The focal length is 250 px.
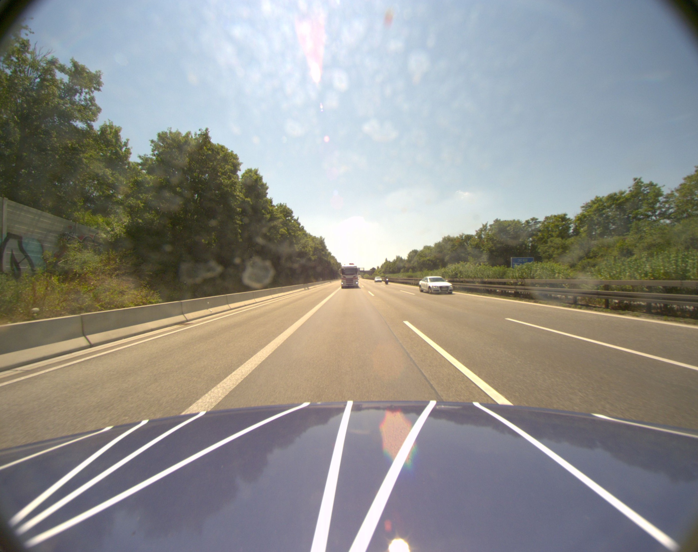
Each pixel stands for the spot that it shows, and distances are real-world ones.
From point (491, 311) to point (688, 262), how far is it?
6054 mm

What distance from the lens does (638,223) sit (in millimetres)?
33481

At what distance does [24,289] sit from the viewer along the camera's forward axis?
308 inches

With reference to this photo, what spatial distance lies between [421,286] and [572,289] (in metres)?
11.2

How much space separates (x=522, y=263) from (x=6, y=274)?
186ft

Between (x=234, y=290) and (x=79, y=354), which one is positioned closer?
(x=79, y=354)

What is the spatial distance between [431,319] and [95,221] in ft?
68.3

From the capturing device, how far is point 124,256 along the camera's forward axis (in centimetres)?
1429

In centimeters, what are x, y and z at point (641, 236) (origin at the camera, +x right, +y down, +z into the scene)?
(4010, -582, 3374)

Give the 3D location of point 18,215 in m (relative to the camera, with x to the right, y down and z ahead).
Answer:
(-12.21, -2.33, 9.03)

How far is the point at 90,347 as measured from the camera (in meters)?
6.08

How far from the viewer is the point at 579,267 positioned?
3640 cm

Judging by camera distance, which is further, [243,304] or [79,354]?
[243,304]

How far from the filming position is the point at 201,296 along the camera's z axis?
1588cm

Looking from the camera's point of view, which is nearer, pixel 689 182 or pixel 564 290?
pixel 564 290

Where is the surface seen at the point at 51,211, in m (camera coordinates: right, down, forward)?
(-14.77, -3.32, 12.12)

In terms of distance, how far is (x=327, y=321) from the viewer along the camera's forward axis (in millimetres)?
9493

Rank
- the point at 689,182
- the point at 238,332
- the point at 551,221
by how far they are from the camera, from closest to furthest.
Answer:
the point at 238,332, the point at 689,182, the point at 551,221

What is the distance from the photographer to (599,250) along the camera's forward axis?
38.1m

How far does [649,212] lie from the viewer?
3597 cm

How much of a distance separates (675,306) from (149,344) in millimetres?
15190

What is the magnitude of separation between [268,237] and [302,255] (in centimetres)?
2048

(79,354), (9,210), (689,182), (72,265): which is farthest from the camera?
(689,182)
